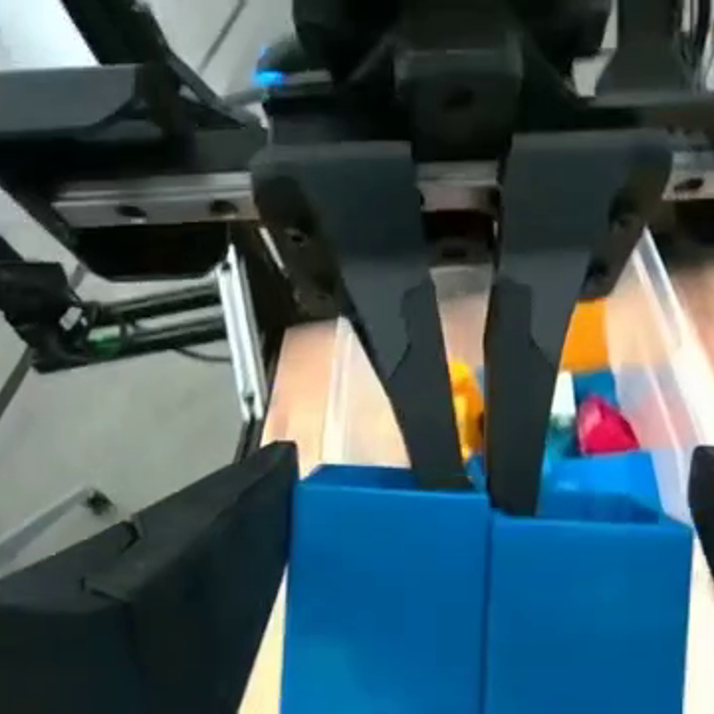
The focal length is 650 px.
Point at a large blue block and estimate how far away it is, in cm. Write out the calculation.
Location: (588, 562)
Endpoints: (490, 580), (688, 589)
Size in pixels = sqrt((688 - 490)^2 + (589 - 580)^2) = 198 px
Physical size: about 3.0 cm
Distance = focal length * physical size / size in pixels = 650 * 3.0 / 198 = 9.8 cm
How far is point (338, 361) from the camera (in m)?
0.364
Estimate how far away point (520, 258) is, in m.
0.119
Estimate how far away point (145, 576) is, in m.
0.062
